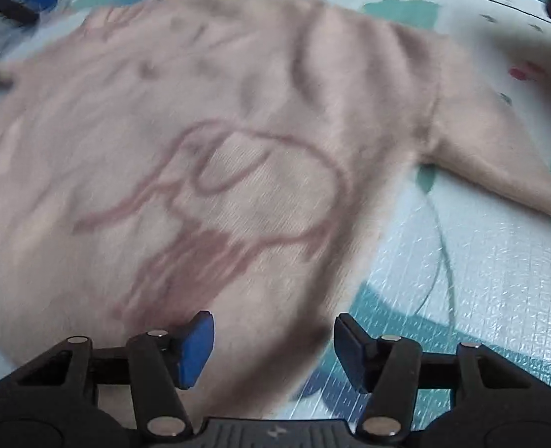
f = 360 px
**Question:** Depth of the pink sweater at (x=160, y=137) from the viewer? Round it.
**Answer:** around 22 centimetres

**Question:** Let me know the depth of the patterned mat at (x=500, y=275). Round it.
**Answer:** around 15 centimetres

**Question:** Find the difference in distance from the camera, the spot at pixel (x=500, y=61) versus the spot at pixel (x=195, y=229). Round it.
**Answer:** around 8 centimetres

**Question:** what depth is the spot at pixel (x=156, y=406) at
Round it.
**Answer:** around 6 centimetres

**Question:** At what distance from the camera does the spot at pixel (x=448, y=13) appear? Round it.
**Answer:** around 31 centimetres

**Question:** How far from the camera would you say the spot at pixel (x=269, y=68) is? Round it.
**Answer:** around 25 centimetres

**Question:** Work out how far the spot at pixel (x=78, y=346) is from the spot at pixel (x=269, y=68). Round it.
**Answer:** around 23 centimetres

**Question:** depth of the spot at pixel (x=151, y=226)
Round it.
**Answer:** around 18 centimetres

